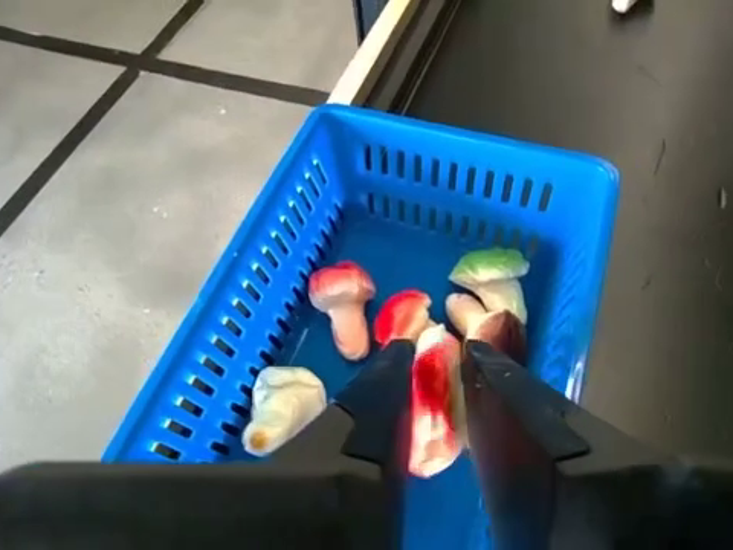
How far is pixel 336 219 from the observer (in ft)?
0.699

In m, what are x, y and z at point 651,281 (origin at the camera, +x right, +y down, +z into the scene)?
(0.116, 0.003, 0.194)

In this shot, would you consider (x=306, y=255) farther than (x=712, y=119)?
No

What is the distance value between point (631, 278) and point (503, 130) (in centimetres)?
9.7

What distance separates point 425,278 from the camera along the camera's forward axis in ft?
0.665

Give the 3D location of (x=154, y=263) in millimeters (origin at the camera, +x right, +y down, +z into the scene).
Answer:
(-508, -27, 1224)

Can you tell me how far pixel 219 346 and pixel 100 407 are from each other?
1042mm

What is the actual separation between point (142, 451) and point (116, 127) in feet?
5.306

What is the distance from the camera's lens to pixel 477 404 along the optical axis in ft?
0.291

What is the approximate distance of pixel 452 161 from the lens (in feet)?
0.589

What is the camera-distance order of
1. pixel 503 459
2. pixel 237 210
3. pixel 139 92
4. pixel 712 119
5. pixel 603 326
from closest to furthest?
pixel 503 459, pixel 603 326, pixel 712 119, pixel 237 210, pixel 139 92

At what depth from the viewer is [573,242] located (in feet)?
0.562

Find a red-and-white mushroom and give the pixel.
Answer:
[428, 401]

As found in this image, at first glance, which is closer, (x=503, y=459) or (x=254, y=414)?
(x=503, y=459)

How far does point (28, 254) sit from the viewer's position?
51.56 inches

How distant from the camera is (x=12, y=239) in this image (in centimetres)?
134.6

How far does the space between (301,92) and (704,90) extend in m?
1.384

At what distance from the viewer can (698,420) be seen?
16.5 cm
